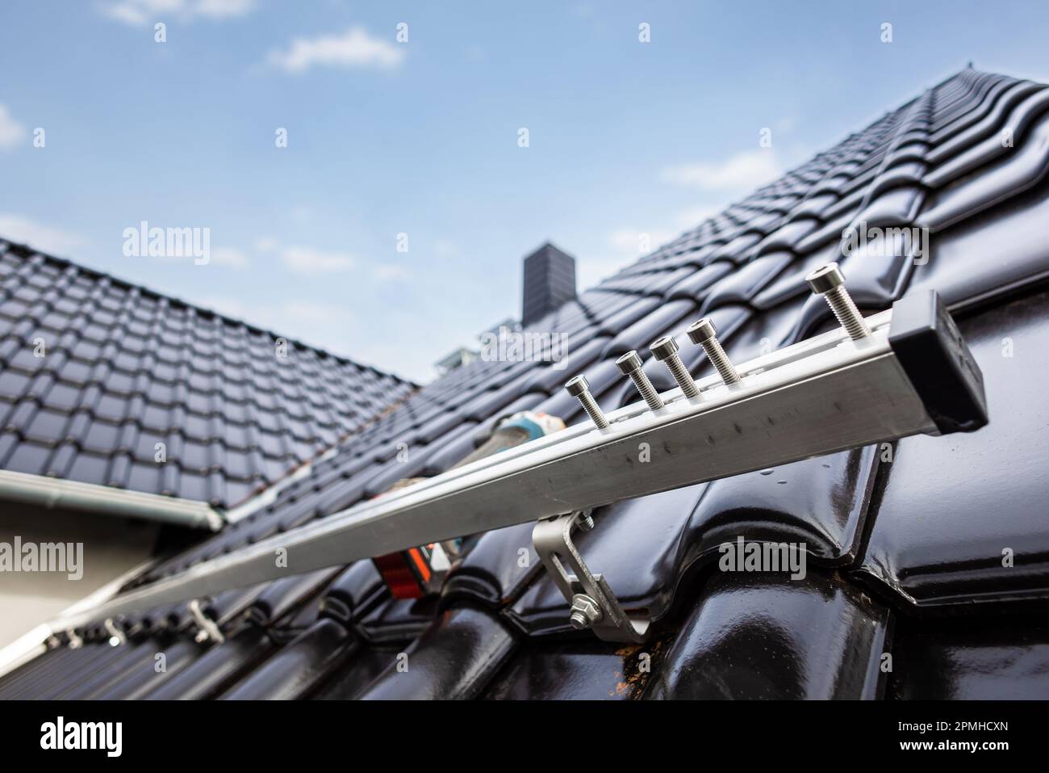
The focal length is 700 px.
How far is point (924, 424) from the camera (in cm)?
23.2
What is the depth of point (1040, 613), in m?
0.242
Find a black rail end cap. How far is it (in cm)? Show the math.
Position in the image: (938, 363)
Edge pixels: (905, 296), (971, 430)
Size in pixels = sqrt((971 - 905)^2 + (430 - 296)^2) = 149 px
True size: about 4.8 cm
Distance = focal length * true size / size in pixels = 700 * 4.8 / 149 = 22.6 cm
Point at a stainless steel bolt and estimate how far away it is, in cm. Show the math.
Position in the image: (838, 300)
Edge pixels: (818, 268), (863, 338)
Size in pixels = sqrt((863 - 818)^2 + (338 - 268)^2) = 83 px
True size: about 2.9 cm
Distance = focal length * true size / size in pixels = 700 * 2.9 / 83 = 24.5 cm
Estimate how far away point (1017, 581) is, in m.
0.245
